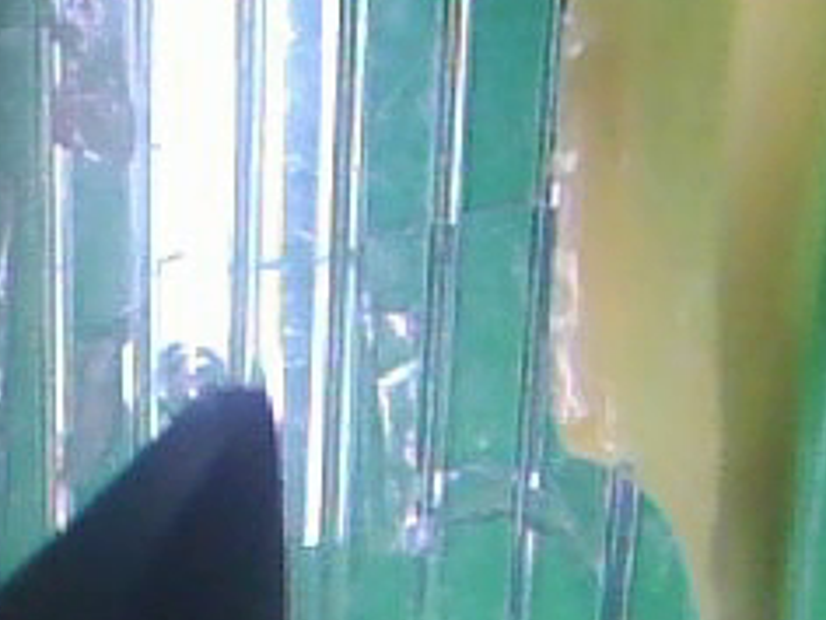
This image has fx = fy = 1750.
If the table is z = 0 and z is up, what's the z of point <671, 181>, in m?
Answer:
0.016
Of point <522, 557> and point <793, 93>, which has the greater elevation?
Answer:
point <793, 93>
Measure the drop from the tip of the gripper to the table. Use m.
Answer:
0.070
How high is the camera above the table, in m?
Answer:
0.175
